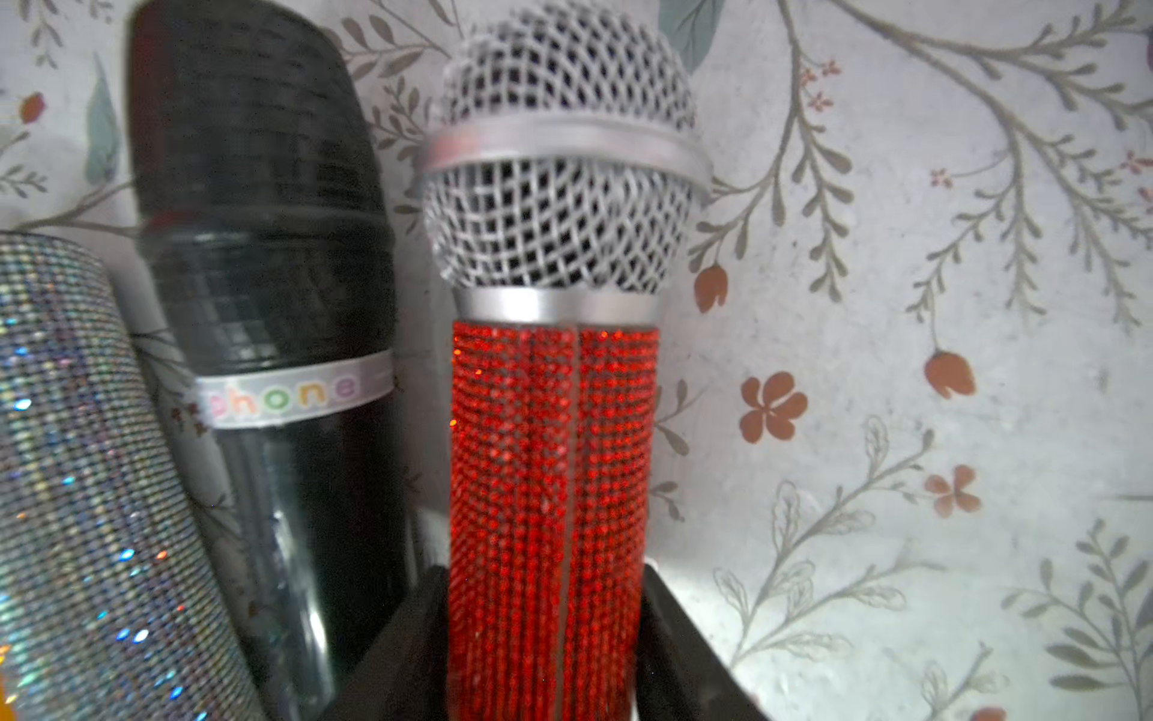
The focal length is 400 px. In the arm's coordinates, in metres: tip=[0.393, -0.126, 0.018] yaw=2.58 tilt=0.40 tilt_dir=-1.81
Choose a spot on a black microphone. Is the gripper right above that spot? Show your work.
Black microphone: pixel (266, 238)
Where the gripper would land: (549, 585)
Error right in the image ≈ -0.048 m
Error up in the image ≈ 0.073 m
Image right, in the arm's axes = (cos(yaw), sin(yaw)) = (cos(2.58), sin(2.58)) = (-0.846, 0.533)
Image up, in the arm's axes = (-sin(yaw), cos(yaw)) = (-0.533, -0.846)
Move = error right × image right + error up × image up = -0.048 × (-0.846, 0.533) + 0.073 × (-0.533, -0.846) = (0.002, -0.087) m
Target = tip + move = (0.393, -0.126) + (0.002, -0.087) = (0.395, -0.213) m
Length of the move = √(0.002² + (-0.087)²) = 0.087 m
Lined up (within 0.02 m)? 0.087 ≥ 0.02, so no
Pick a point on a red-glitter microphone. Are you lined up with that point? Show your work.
Red-glitter microphone: pixel (570, 171)
Where the gripper would land: (549, 585)
Error right in the image ≈ 0.007 m
Error up in the image ≈ 0.080 m
Image right, in the arm's axes = (cos(yaw), sin(yaw)) = (cos(2.58), sin(2.58)) = (-0.846, 0.533)
Image up, in the arm's axes = (-sin(yaw), cos(yaw)) = (-0.533, -0.846)
Move = error right × image right + error up × image up = 0.007 × (-0.846, 0.533) + 0.080 × (-0.533, -0.846) = (-0.049, -0.064) m
Target = tip + move = (0.393, -0.126) + (-0.049, -0.064) = (0.344, -0.190) m
Length of the move = √((-0.049)² + (-0.064)²) = 0.081 m
Lined up (within 0.02 m)? 0.081 ≥ 0.02, so no
